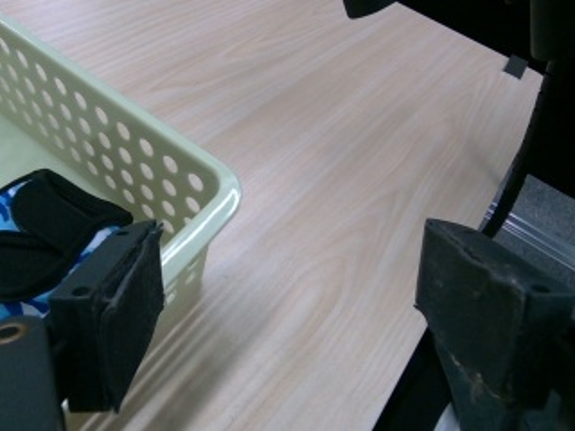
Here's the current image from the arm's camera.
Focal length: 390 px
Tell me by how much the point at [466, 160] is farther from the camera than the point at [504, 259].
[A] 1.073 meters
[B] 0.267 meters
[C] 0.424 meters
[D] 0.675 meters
[B]
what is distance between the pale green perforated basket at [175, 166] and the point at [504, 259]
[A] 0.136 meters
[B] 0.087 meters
[A]
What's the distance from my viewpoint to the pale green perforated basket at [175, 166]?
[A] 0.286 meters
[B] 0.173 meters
[B]
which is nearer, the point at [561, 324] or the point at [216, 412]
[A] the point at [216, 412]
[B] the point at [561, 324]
[B]
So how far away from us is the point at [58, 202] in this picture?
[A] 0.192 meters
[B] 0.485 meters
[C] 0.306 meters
[A]
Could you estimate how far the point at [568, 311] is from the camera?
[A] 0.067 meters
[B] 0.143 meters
[A]
